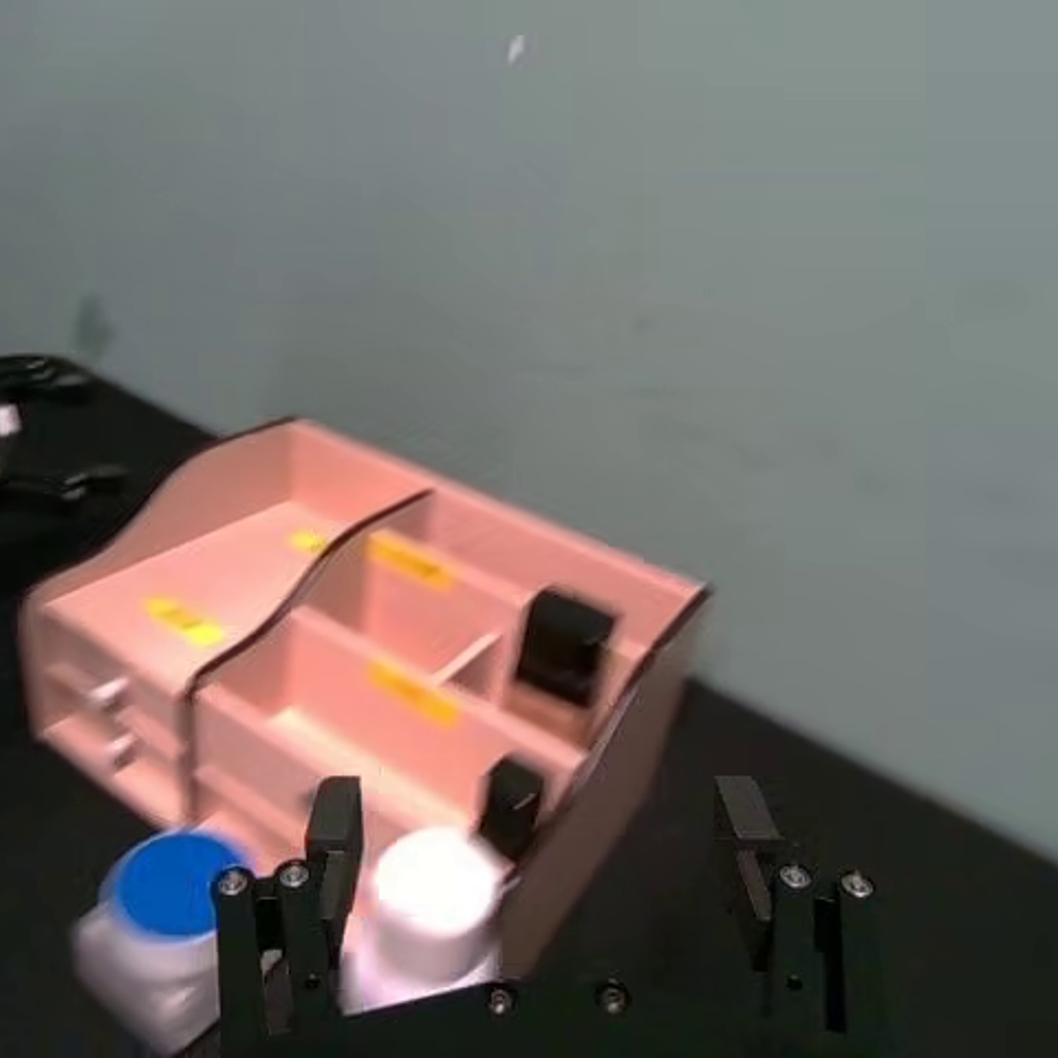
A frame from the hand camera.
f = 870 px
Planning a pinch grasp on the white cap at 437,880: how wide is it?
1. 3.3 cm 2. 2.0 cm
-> 1
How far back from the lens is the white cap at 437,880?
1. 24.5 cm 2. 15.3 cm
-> 1
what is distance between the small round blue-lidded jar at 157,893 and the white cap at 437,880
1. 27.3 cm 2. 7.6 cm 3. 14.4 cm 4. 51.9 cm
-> 3
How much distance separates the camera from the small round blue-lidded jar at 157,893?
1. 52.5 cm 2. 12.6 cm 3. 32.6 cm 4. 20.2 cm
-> 3
